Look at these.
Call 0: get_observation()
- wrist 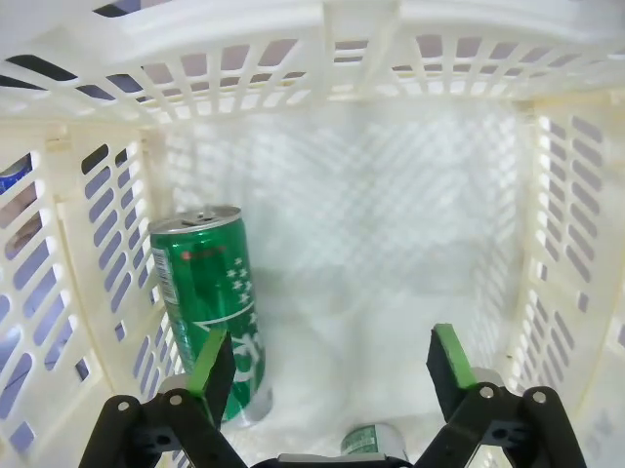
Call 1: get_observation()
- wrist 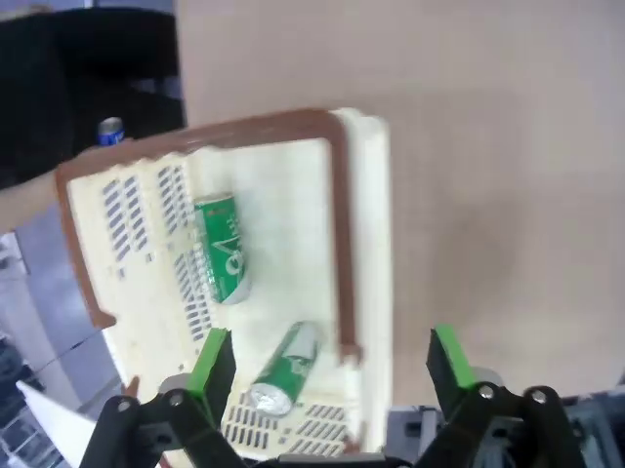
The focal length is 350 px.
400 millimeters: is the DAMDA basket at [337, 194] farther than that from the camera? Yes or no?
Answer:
No
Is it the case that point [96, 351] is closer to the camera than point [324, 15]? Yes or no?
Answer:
No
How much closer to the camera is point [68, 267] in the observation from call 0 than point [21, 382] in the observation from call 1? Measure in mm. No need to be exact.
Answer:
897 millimeters
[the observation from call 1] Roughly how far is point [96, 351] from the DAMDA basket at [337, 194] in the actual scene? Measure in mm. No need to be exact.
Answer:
2550 millimeters
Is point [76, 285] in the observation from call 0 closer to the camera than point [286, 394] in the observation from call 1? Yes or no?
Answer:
Yes
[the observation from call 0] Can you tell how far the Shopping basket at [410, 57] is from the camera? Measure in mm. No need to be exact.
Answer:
98 millimeters
